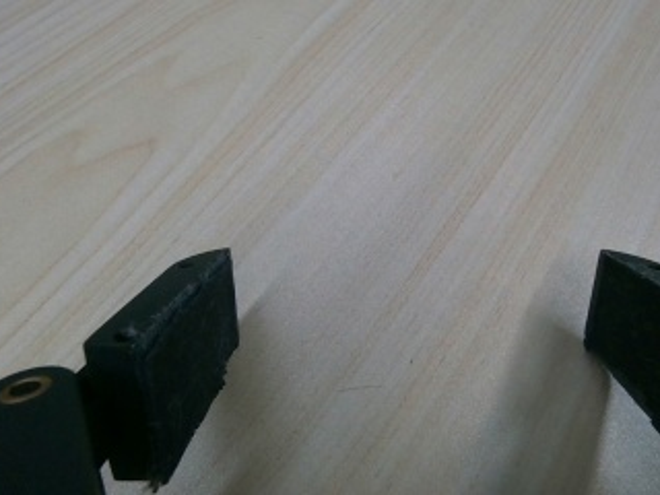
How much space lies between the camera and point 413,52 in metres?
0.15

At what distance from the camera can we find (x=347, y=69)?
14.6 cm

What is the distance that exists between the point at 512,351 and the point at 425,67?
0.10m

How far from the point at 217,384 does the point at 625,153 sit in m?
0.12

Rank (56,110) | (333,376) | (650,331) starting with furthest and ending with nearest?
(56,110), (333,376), (650,331)

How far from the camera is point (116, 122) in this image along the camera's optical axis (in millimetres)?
142

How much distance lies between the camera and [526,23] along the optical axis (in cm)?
15.1

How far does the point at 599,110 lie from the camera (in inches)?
5.15

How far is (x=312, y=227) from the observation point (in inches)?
4.72

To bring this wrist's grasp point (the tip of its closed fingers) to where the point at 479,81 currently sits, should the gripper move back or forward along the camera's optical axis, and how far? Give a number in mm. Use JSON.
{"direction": "forward", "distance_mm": 28}

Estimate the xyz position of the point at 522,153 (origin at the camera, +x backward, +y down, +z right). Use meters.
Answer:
(-0.126, -0.027, 0.056)

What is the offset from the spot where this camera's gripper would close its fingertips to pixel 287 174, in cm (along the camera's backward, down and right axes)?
(-1.6, -2.8, -3.2)

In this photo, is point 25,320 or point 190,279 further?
point 25,320

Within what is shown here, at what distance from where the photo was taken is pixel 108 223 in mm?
126

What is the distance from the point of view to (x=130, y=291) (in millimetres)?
115

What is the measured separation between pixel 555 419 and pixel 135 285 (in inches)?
4.10

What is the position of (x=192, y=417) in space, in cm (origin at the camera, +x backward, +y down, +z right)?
(-7.6, 2.8, -2.2)

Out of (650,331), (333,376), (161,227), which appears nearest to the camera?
(650,331)

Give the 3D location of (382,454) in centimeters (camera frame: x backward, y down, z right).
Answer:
(-9.3, 4.4, 1.1)

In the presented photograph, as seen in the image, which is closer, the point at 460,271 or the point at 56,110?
the point at 460,271

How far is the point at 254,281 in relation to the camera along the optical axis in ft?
0.38

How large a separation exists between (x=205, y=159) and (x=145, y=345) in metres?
0.08

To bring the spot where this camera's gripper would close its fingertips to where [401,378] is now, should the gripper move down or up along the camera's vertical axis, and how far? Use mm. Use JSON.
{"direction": "down", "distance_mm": 22}

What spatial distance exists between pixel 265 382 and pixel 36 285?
64 millimetres

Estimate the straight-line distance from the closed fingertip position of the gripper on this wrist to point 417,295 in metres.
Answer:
0.006

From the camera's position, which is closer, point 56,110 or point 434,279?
point 434,279

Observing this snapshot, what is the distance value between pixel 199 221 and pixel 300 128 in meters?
0.04
